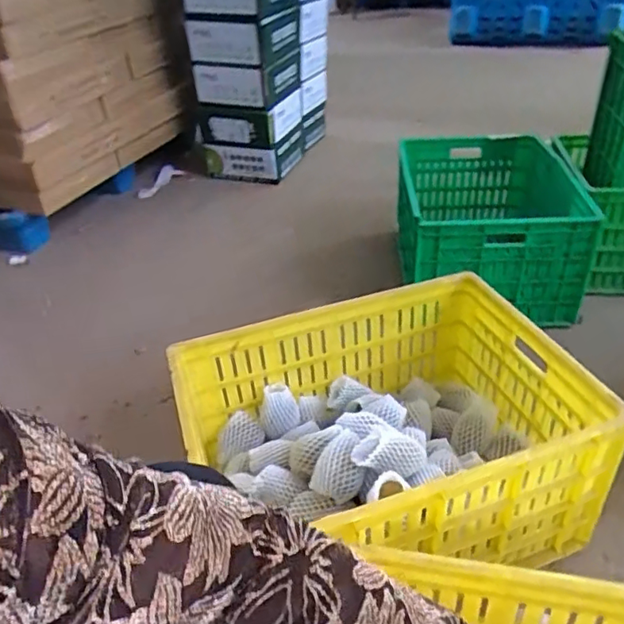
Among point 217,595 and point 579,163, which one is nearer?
point 217,595

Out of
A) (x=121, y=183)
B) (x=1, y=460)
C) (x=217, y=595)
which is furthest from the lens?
(x=121, y=183)

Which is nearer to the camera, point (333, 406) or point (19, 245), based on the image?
point (333, 406)

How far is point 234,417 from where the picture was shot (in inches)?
34.06

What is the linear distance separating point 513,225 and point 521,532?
564 mm

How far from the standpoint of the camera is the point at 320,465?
2.311ft

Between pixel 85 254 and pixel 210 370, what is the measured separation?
32.86 inches

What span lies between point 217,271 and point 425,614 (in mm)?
1398

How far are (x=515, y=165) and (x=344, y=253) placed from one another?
0.50m

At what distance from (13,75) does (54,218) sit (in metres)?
0.35

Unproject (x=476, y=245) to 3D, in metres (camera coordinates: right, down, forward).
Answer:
(0.322, -0.129, 1.080)

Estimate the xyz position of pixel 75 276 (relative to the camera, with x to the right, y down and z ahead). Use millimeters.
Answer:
(-650, -97, 1522)

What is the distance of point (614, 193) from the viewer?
1.12m

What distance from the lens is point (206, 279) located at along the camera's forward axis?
164.3cm

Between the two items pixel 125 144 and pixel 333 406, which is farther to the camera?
pixel 125 144

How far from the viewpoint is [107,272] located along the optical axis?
60.20 inches

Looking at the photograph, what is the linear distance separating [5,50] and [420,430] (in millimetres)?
1112

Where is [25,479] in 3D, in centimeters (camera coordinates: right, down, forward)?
(-9.8, 5.7, 18.9)

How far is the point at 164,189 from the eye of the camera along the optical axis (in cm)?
190.7

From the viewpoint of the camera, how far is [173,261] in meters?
1.59

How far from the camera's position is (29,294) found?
5.144 ft

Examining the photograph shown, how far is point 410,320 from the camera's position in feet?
2.94

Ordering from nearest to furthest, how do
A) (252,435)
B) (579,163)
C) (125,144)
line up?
(252,435)
(579,163)
(125,144)
